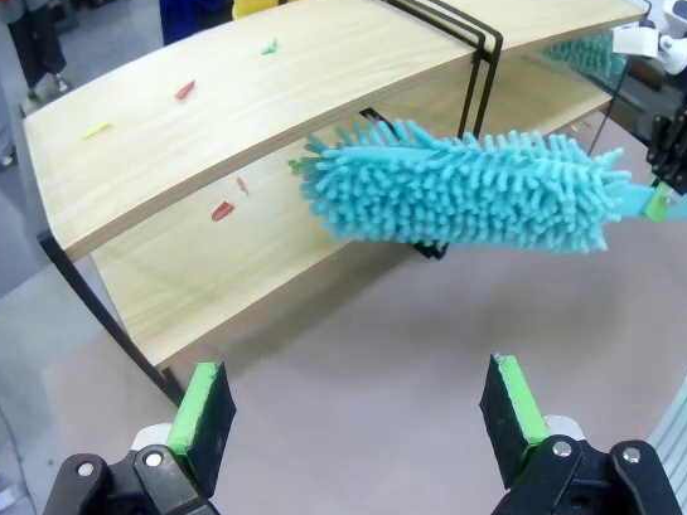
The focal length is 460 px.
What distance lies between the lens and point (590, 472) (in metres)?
0.08

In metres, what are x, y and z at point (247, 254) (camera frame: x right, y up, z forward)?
(-0.101, 0.002, 0.474)

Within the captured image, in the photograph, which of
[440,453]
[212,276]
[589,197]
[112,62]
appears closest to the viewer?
[589,197]

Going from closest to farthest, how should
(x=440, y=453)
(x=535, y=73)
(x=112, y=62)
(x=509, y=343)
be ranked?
(x=440, y=453) < (x=509, y=343) < (x=535, y=73) < (x=112, y=62)

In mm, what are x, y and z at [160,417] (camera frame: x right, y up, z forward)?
(-231, -202, 522)

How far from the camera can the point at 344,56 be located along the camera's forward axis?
0.38 meters

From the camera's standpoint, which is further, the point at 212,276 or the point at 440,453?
the point at 440,453

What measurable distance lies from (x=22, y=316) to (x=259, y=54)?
176.8 cm

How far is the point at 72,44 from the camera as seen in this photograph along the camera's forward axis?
8.960 feet

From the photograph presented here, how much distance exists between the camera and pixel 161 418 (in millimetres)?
522

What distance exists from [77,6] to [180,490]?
4533mm

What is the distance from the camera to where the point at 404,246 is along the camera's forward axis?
0.68 m

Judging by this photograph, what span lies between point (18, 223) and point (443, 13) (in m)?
2.17

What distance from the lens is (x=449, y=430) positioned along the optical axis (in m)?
0.52

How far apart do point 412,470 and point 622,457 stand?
0.46m

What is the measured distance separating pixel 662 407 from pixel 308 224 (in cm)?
55.8

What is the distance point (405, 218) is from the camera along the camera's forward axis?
384 mm

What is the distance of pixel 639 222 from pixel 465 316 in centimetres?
41.5

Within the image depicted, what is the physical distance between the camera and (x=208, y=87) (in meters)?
0.35

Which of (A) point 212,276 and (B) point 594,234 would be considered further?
(A) point 212,276

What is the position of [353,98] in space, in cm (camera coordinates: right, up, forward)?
(0.8, 12.3, 33.9)

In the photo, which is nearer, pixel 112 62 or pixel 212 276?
pixel 212 276

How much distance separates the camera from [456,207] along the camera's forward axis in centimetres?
37.0
